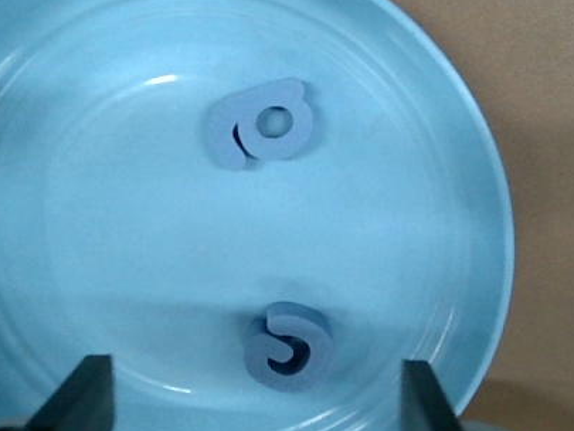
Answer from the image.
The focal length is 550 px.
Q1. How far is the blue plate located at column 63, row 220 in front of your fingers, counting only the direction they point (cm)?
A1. approximately 2.7 cm

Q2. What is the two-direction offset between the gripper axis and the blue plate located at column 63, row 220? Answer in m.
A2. left: 0.068 m / up: 0.047 m

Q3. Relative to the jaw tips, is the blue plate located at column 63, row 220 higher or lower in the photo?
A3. higher

